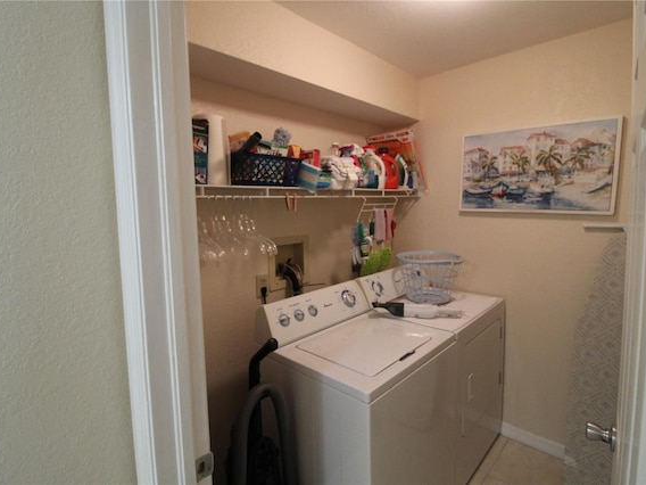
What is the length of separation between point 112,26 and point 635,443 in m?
0.97

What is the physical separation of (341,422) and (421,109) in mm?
2044

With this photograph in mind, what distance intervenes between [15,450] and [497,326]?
6.97ft

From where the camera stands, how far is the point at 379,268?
213cm

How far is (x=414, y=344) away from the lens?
1.43 m

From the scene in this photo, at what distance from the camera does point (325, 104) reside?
6.30 feet

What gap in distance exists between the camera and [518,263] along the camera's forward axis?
2.06 metres

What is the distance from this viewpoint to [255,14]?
137 cm

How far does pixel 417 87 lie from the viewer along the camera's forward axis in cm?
233

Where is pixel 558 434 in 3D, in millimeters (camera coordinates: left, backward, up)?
(-1404, -1988, -1139)

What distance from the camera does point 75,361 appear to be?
1.97 feet

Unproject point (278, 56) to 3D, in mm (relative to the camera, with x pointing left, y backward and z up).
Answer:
(190, -1451, 792)

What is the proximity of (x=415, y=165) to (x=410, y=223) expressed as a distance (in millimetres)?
429

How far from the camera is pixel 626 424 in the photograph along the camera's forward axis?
53 centimetres

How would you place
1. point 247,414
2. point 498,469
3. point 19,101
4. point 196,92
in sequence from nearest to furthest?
point 19,101 → point 247,414 → point 196,92 → point 498,469

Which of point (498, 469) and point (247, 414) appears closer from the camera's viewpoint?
point (247, 414)

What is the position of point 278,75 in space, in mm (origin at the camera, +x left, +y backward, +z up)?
(196, -1496, 732)

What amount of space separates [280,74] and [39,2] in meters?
1.03

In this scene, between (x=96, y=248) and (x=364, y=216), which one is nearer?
(x=96, y=248)

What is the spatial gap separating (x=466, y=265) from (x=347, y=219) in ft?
2.83

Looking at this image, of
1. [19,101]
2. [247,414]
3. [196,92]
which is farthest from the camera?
[196,92]

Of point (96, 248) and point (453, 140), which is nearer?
point (96, 248)

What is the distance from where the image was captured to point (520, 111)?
6.42 ft
